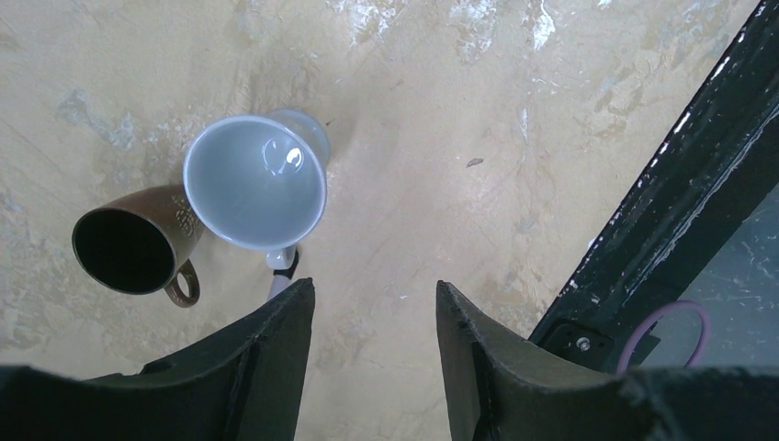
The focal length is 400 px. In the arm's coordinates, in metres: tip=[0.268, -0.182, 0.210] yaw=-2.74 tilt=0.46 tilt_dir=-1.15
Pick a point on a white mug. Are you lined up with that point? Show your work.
White mug: at (258, 156)
Spot straight below the gripper: (386, 164)
Offset right in the image ≈ -0.098 m
Offset up in the image ≈ 0.011 m
Image right, in the arm's axes = (cos(yaw), sin(yaw)) = (cos(-2.74), sin(-2.74)) = (-0.920, -0.391)
Image up, in the arm's axes = (-sin(yaw), cos(yaw)) = (0.391, -0.920)
Move = offset right × image right + offset up × image up = -0.098 × (-0.920, -0.391) + 0.011 × (0.391, -0.920) = (0.094, 0.028) m
Target = tip + move = (0.268, -0.182) + (0.094, 0.028) = (0.362, -0.154) m
Distance to move = √(0.094² + 0.028²) = 0.098 m
Lined up (within 0.02 m)? 0.098 ≥ 0.02, so no
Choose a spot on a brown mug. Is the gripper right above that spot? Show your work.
Brown mug: at (136, 234)
Spot straight below the gripper: (386, 164)
Offset right in the image ≈ -0.197 m
Offset up in the image ≈ -0.049 m
Image right, in the arm's axes = (cos(yaw), sin(yaw)) = (cos(-2.74), sin(-2.74)) = (-0.920, -0.391)
Image up, in the arm's axes = (-sin(yaw), cos(yaw)) = (0.391, -0.920)
Move = offset right × image right + offset up × image up = -0.197 × (-0.920, -0.391) + (-0.049) × (0.391, -0.920) = (0.162, 0.122) m
Target = tip + move = (0.268, -0.182) + (0.162, 0.122) = (0.430, -0.060) m
Distance to move = √(0.162² + 0.122²) = 0.203 m
Lined up (within 0.02 m)? 0.203 ≥ 0.02, so no
